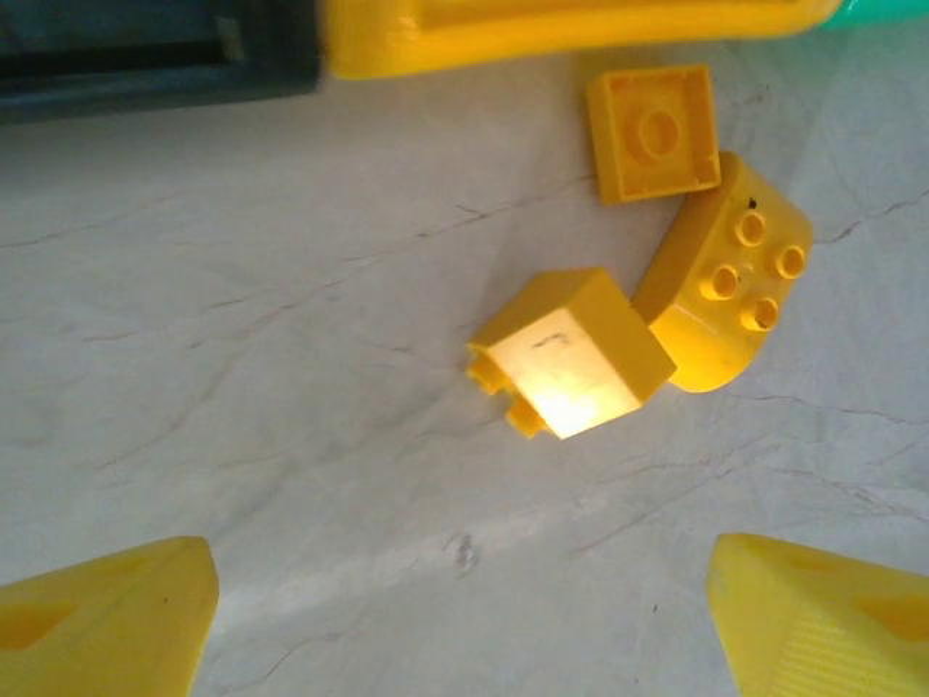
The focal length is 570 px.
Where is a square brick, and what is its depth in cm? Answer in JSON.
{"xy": [574, 353], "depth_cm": 12.7}
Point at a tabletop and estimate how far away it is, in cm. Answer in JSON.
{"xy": [291, 407], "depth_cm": 13.8}
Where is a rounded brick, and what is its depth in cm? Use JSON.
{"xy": [733, 269], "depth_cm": 14.4}
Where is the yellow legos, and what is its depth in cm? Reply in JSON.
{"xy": [675, 291], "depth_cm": 14.6}
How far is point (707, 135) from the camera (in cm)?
14.9
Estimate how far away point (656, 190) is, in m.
0.15
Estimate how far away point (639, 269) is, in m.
0.16
